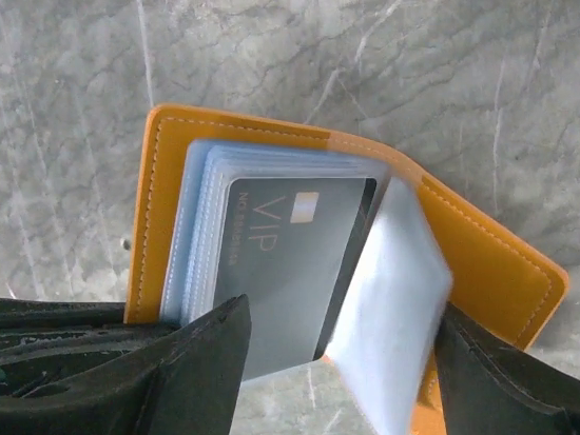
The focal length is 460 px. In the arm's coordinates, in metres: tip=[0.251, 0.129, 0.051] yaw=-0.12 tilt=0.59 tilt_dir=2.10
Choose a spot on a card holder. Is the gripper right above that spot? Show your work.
Card holder: pixel (498, 263)
Spot straight below the gripper: (361, 283)
Error right in the image ≈ 0.046 m
Error up in the image ≈ 0.014 m
Image right, in the arm's axes = (cos(yaw), sin(yaw)) = (cos(-0.12), sin(-0.12)) = (0.993, -0.120)
Image up, in the arm's axes = (-sin(yaw), cos(yaw)) = (0.120, 0.993)
Move = error right × image right + error up × image up = 0.046 × (0.993, -0.120) + 0.014 × (0.120, 0.993) = (0.047, 0.008) m
Goal = tip + move = (0.251, 0.129) + (0.047, 0.008) = (0.298, 0.137) m
Distance to move = √(0.047² + 0.008²) = 0.048 m
Lined up (within 0.02 m)? 0.048 ≥ 0.02, so no
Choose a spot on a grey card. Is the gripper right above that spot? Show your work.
Grey card: pixel (287, 263)
Spot straight below the gripper: (361, 283)
Error right in the image ≈ -0.019 m
Error up in the image ≈ 0.011 m
Image right, in the arm's axes = (cos(yaw), sin(yaw)) = (cos(-0.12), sin(-0.12)) = (0.993, -0.120)
Image up, in the arm's axes = (-sin(yaw), cos(yaw)) = (0.120, 0.993)
Move = error right × image right + error up × image up = -0.019 × (0.993, -0.120) + 0.011 × (0.120, 0.993) = (-0.018, 0.013) m
Goal = tip + move = (0.251, 0.129) + (-0.018, 0.013) = (0.233, 0.142) m
Distance to move = √((-0.018)² + 0.013²) = 0.022 m
Lined up (within 0.02 m)? 0.022 ≥ 0.02, so no
